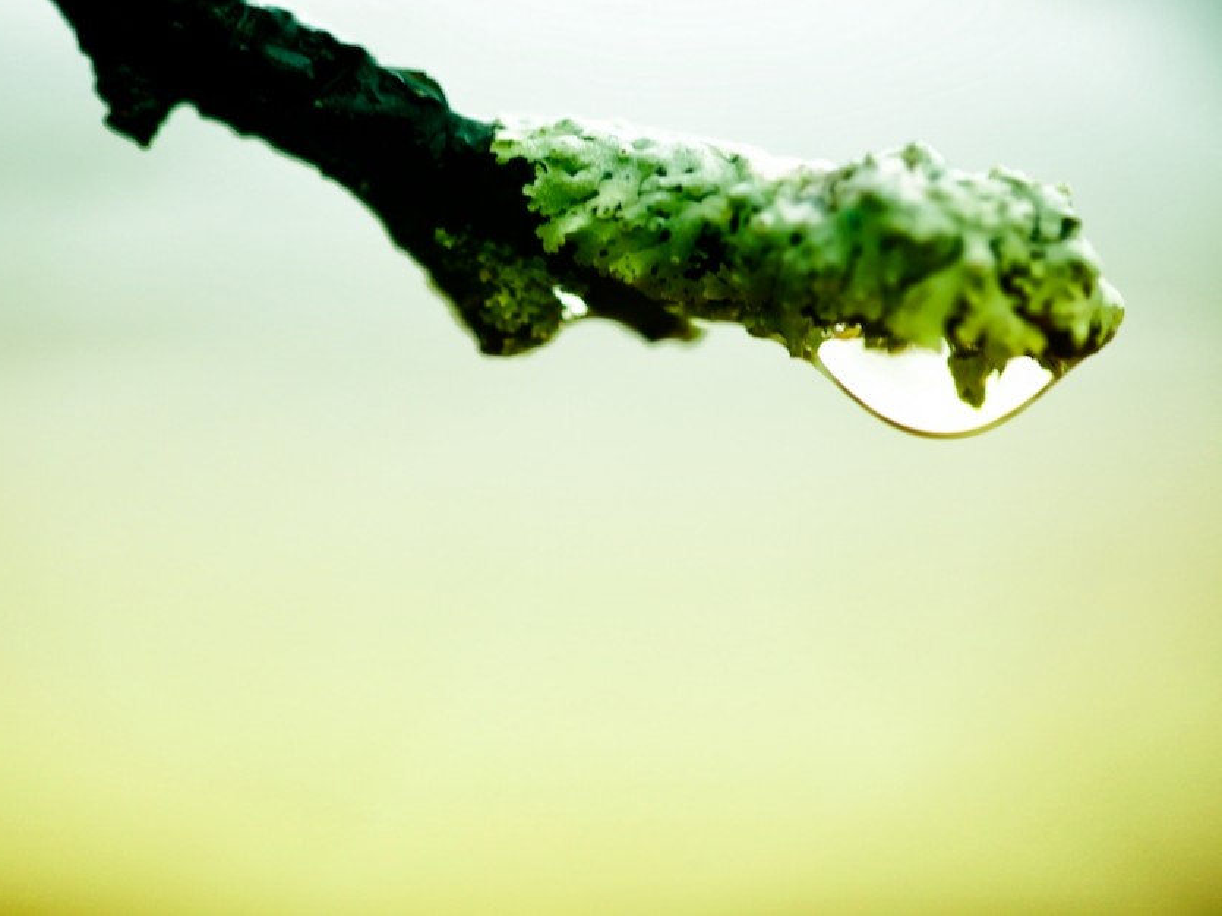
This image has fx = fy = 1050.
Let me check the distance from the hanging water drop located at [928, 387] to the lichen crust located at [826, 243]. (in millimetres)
8 millimetres
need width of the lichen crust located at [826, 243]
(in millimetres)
5 millimetres
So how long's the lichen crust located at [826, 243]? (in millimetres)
16 millimetres
